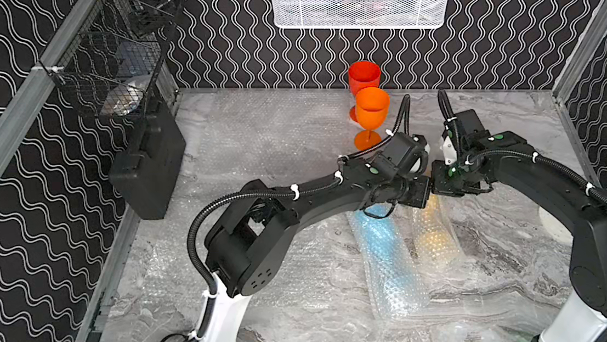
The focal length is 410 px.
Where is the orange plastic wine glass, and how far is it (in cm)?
(372, 103), 102.7 cm
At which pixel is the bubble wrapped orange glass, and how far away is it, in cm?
(324, 280), 87.8 cm
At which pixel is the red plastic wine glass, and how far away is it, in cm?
(363, 74), 107.4 cm
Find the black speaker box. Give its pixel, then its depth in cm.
(146, 174), 83.0 cm
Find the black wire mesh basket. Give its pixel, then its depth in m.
(110, 62), 0.955 m
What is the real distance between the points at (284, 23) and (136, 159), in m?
0.43
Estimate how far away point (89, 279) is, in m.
0.89
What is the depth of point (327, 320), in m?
0.83
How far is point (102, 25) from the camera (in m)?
0.94
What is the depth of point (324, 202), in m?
0.59
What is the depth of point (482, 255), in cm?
91.6
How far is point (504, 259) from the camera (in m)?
0.91
